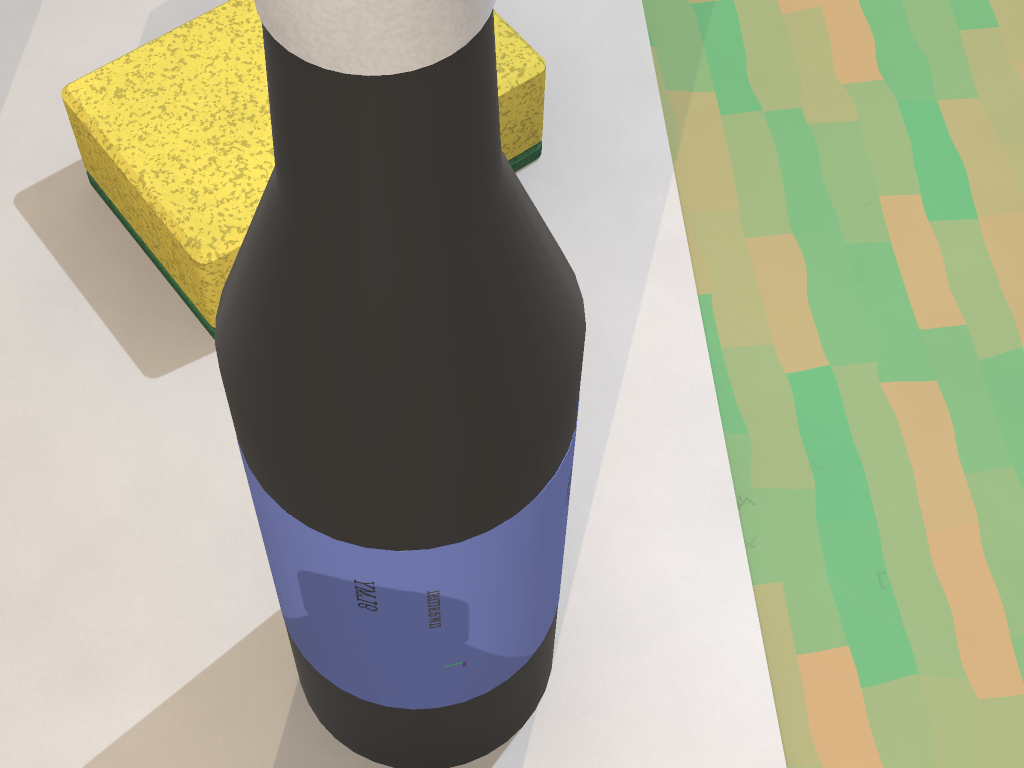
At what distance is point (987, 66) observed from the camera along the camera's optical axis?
0.483 metres

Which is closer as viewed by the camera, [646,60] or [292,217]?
[292,217]

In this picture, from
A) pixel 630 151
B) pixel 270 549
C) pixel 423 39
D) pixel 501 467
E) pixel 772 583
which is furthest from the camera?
pixel 630 151

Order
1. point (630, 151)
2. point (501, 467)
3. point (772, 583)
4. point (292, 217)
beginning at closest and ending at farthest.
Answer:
1. point (292, 217)
2. point (501, 467)
3. point (772, 583)
4. point (630, 151)

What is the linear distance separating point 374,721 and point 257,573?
0.206 feet

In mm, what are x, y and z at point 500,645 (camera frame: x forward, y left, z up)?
(321, 2, -51)

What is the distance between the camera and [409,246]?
0.735ft

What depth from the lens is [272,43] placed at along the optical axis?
0.202 meters

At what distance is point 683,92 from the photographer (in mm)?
476

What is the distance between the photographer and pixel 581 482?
0.409 meters

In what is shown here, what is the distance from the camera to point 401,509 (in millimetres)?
260

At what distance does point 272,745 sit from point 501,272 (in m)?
0.176

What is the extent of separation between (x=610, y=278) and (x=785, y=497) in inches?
3.01

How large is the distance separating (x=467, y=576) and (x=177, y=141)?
17.5 centimetres

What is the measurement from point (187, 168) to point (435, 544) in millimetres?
172

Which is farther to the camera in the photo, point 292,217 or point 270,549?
point 270,549

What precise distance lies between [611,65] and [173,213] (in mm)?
145

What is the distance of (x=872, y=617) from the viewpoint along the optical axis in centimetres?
39.3

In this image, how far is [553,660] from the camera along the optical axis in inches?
15.16

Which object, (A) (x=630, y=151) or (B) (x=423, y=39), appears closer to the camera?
(B) (x=423, y=39)

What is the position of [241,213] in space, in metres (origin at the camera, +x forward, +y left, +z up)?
(0.402, 0.066, 0.041)

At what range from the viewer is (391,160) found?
0.686 ft

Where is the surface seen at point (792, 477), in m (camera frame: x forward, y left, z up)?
(0.412, -0.070, -0.023)
